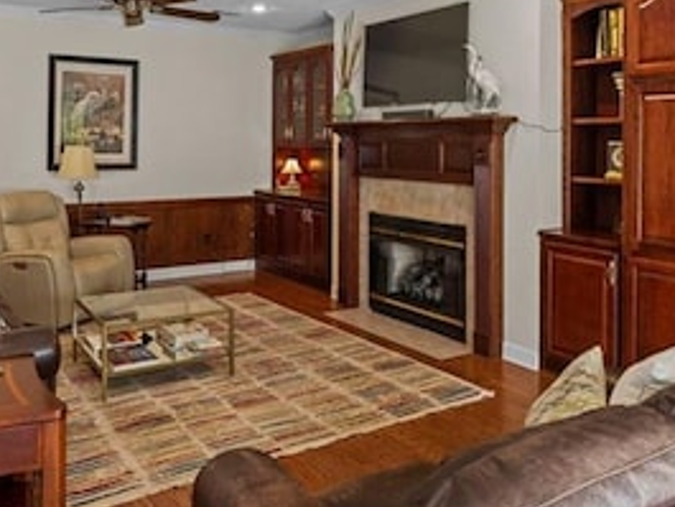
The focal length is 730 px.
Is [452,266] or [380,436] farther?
[452,266]

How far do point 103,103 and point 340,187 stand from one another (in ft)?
8.23

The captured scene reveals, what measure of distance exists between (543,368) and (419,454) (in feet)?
4.87

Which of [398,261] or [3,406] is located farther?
[398,261]

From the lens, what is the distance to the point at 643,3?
3.70m

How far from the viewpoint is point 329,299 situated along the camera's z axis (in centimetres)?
643

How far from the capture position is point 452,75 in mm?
4991

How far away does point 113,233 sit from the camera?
6617mm

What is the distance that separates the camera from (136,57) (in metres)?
6.89

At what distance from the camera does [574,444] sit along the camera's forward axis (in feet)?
4.36

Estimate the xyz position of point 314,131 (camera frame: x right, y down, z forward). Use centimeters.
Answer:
(-23, -122, 705)

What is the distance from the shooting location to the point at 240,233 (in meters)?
7.75

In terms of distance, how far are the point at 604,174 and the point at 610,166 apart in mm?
103

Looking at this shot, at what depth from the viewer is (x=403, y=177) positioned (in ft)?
18.1

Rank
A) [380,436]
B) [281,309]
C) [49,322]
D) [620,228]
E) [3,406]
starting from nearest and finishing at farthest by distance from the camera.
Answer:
[3,406], [380,436], [620,228], [49,322], [281,309]

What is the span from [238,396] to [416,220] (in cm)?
207

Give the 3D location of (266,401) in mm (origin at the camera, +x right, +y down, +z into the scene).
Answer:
(-383, 753, 4009)

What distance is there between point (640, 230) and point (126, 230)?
173 inches

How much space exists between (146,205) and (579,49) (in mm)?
4425

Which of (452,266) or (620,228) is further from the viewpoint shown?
(452,266)

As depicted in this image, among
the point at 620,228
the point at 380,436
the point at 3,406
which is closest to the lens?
the point at 3,406

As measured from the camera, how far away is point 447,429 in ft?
12.3

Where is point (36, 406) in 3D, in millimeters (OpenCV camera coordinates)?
(-914, 448, 2282)
